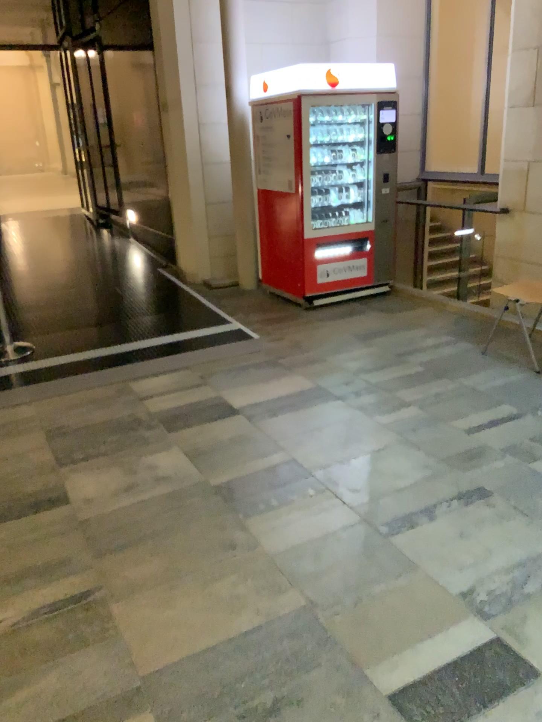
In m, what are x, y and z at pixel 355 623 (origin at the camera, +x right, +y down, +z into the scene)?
(0.28, 0.89, 1.99)

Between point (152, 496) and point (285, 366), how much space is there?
168cm

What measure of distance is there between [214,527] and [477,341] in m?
2.71

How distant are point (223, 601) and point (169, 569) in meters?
0.28

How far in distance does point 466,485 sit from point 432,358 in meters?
1.60

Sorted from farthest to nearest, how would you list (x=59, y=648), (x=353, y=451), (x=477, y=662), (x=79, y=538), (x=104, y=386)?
(x=104, y=386)
(x=353, y=451)
(x=79, y=538)
(x=59, y=648)
(x=477, y=662)

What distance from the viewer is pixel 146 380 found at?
4.12 metres

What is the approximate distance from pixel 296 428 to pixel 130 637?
1573 mm

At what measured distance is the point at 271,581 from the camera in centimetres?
220

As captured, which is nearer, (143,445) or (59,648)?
(59,648)

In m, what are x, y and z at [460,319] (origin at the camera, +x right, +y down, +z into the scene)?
(1.56, -0.28, 4.93)

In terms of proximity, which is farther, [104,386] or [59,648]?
[104,386]

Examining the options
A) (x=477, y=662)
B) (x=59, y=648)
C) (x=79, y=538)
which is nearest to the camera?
(x=477, y=662)

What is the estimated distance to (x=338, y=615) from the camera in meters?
2.03

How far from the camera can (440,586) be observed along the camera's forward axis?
213 centimetres

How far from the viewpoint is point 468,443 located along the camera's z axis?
309cm

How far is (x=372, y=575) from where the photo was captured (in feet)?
7.23

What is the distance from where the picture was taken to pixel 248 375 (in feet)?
13.5

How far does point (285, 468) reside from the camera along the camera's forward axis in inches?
116

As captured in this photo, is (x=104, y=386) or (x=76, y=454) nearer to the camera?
(x=76, y=454)

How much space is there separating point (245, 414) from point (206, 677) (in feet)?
6.00

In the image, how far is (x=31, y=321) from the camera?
4941mm

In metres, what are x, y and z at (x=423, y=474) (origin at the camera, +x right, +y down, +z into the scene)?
(0.72, 0.57, 2.83)
